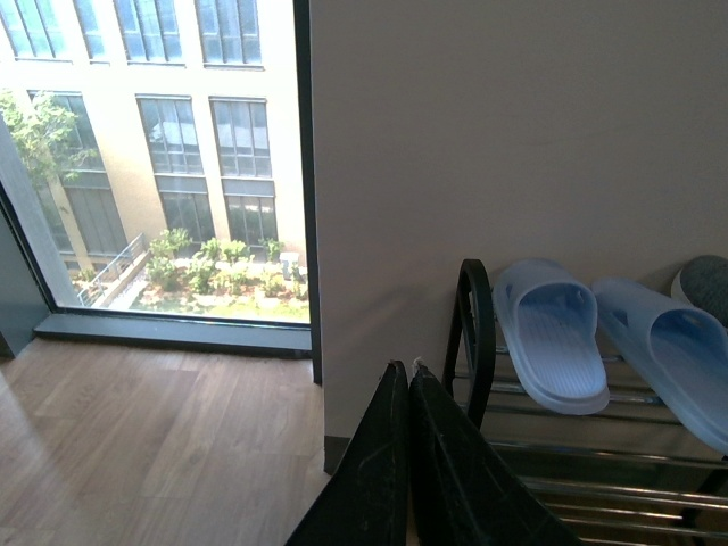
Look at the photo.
How much distance separates the camera from the spot at x=110, y=411? Roughly is fine. Don't use digits.
Answer: Ninety-two centimetres.
How much distance separates the camera from the spot at x=181, y=140? Roughly is fine. Don't use digits.
Answer: Ninety centimetres.
How much distance separates the camera from the spot at x=56, y=431? Roughly is fine. Don't use digits.
Answer: Eighty-seven centimetres.
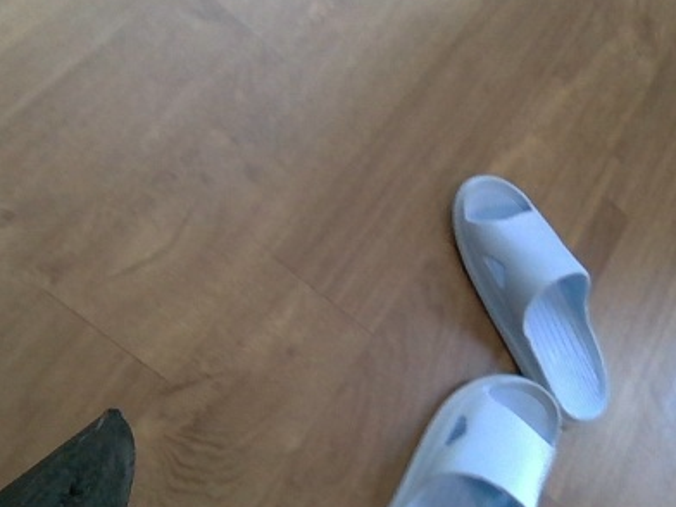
How much distance separates the camera from the spot at x=7, y=433? Roughly is fine. Don't use digits.
Answer: Forty-four centimetres.
How much distance separates the camera from the spot at x=271, y=311? Roughly is fine. Don't use digits.
Answer: Fifty-four centimetres.
How much distance separates the camera from the spot at x=37, y=281? Roughly is fine. Don't use digits.
Answer: Forty-eight centimetres.
